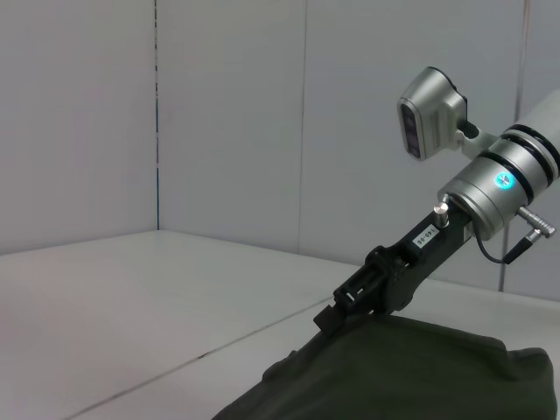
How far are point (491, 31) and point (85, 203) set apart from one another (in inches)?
30.87

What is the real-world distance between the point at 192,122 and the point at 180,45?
0.525 feet

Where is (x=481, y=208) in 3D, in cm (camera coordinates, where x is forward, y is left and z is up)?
(47.5, -18.4, 0.4)

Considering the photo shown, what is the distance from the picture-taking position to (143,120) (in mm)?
1142

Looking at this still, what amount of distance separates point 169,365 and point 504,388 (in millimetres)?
313

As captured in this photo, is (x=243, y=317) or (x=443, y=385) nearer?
(x=443, y=385)

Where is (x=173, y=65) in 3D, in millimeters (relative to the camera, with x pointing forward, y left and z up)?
(1131, 212, 314)

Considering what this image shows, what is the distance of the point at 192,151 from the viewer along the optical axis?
113.3 centimetres

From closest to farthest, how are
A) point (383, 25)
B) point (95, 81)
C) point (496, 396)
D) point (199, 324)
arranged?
point (496, 396) < point (199, 324) < point (383, 25) < point (95, 81)

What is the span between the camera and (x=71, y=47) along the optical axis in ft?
3.291

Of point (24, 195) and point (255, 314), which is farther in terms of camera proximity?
point (24, 195)

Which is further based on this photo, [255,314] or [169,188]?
[169,188]

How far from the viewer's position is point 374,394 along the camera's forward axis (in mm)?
455

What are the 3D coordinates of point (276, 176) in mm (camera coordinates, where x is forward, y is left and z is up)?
(1027, -4, 72)

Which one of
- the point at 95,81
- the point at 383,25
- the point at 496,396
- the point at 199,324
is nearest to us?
the point at 496,396

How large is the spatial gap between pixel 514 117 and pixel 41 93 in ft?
2.604

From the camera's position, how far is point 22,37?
3.054 ft

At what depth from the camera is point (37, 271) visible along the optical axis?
0.855 meters

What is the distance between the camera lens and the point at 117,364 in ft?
1.766

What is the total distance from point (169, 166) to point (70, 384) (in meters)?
0.728

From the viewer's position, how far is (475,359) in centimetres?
50.2

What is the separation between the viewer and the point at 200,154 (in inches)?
44.14

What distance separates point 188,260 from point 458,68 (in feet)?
1.794
